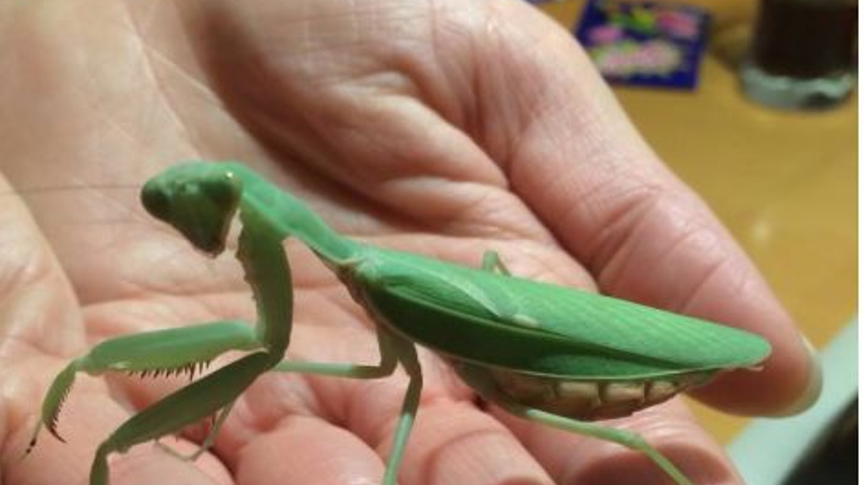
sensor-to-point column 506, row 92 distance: 22.4 centimeters.
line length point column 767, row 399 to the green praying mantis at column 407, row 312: 4.8 centimeters.
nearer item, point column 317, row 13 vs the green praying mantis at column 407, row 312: The green praying mantis at column 407, row 312.
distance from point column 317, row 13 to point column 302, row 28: 0.3 centimeters.
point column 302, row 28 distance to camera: 23.0 centimeters.
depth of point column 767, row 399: 20.5 centimeters.
